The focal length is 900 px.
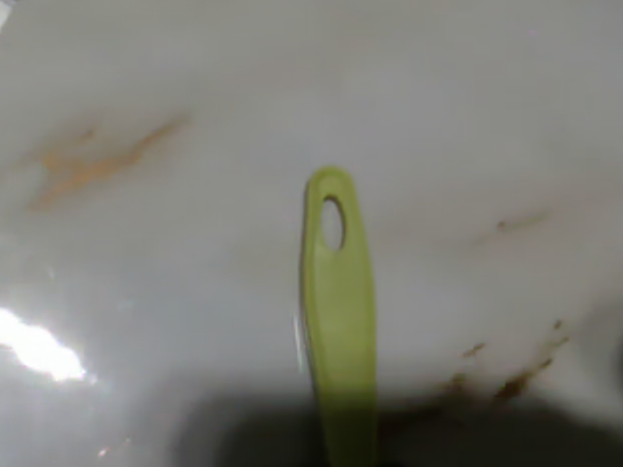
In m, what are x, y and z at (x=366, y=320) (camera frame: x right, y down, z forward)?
(0.013, 0.021, 0.221)

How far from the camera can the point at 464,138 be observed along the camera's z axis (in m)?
0.239

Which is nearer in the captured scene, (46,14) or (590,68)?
(46,14)

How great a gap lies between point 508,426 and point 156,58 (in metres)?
0.126

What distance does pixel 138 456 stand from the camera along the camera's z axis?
207 mm

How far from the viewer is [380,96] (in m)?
0.237

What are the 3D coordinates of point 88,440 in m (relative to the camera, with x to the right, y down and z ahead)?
(-0.052, 0.048, 0.205)

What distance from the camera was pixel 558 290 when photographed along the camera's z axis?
23.7 cm

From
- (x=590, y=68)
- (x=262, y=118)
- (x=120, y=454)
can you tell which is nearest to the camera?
(x=120, y=454)

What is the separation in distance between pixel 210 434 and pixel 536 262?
93 mm

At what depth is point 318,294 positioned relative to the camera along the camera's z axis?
0.220 meters

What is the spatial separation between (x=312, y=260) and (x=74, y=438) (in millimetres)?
71

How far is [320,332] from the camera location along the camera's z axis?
21.8cm

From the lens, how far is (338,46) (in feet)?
0.777

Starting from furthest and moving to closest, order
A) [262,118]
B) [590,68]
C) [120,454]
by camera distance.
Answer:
[590,68] > [262,118] > [120,454]

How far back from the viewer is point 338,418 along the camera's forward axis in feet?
0.696

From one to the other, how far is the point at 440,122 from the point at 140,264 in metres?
0.085

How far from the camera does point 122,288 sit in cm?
21.3

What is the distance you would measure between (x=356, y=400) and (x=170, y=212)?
0.208ft

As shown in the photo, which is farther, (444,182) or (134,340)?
(444,182)

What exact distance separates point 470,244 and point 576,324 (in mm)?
33

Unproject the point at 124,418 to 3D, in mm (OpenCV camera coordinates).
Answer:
(-44, 44, 208)

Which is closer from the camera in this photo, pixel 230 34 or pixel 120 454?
pixel 120 454
